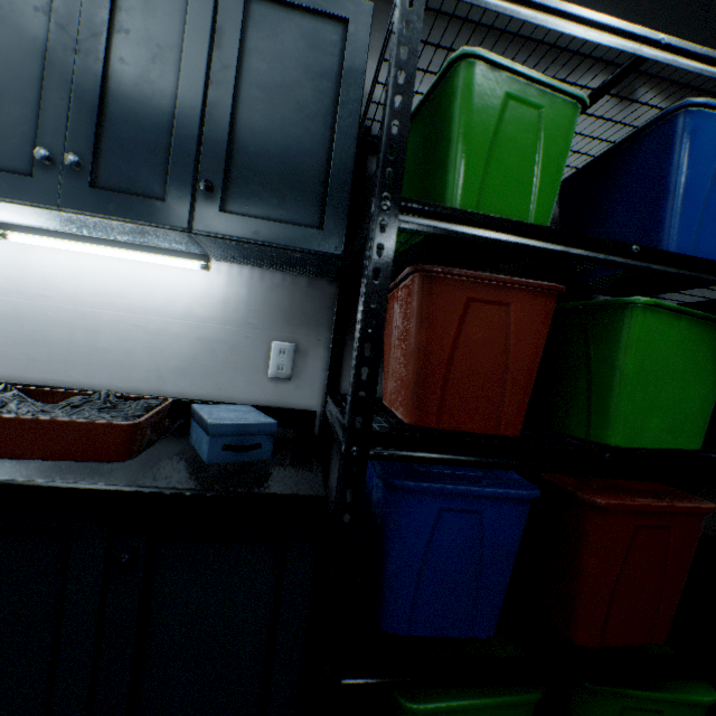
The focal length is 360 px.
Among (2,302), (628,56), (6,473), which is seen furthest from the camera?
(628,56)

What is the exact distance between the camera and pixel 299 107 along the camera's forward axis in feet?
3.15

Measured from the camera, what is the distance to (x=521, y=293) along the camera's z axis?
823 mm

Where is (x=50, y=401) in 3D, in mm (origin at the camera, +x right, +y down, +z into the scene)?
(-856, 120, 998)

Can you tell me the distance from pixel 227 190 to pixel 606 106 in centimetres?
157

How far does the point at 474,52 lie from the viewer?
769mm

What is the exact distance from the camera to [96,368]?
1.18 meters

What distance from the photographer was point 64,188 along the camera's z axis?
0.87 m

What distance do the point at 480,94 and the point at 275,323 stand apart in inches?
34.2

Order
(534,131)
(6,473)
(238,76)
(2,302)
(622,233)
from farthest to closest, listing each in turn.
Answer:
1. (2,302)
2. (622,233)
3. (238,76)
4. (534,131)
5. (6,473)

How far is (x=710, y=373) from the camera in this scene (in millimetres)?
987

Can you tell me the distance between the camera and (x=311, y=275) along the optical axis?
1.27m

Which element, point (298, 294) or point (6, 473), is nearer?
point (6, 473)

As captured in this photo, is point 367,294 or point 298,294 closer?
point 367,294

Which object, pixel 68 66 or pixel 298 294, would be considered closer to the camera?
pixel 68 66

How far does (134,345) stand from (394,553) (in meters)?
1.03

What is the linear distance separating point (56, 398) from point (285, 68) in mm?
1099

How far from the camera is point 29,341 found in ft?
3.75

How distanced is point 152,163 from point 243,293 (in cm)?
45

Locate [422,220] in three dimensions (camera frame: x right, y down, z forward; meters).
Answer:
(0.13, -0.28, 0.72)

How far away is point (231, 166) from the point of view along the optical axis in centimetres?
94

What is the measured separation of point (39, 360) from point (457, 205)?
1340mm

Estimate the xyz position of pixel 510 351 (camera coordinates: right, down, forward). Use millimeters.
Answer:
(357, -14, 836)
